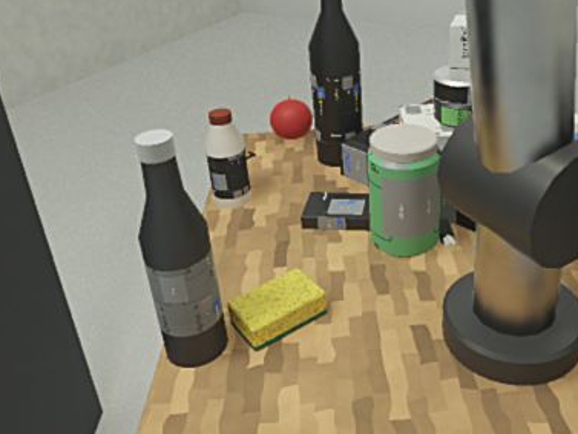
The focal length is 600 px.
Give me the depth of point (353, 86).
A: 1.301 meters B: 0.873 meters
B: 0.873 meters
I'd like the distance from the camera to the sponge @ (276, 309).
A: 0.306 meters B: 0.631 meters
B: 0.631 meters
Could you estimate how far the bottle @ (178, 258) is from the camera?
A: 0.554 meters B: 0.845 meters C: 1.288 meters
A: 0.554 meters
How far is it from point (177, 172) over to the bottle @ (178, 258)?
A: 0.076 meters B: 0.118 meters
A: 0.076 meters
Can you tell how far point (177, 172) is from the camera?
A: 1.061 meters B: 0.537 meters C: 2.095 meters D: 0.272 meters
B: 0.537 meters
